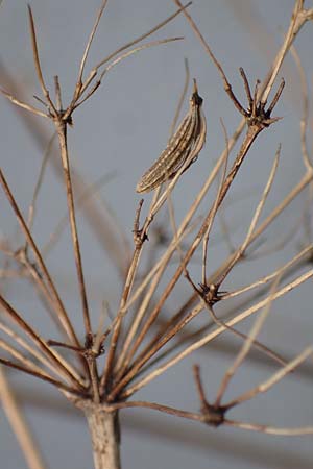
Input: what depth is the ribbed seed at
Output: 0.060 m.
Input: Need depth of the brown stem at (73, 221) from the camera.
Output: 0.063 m.
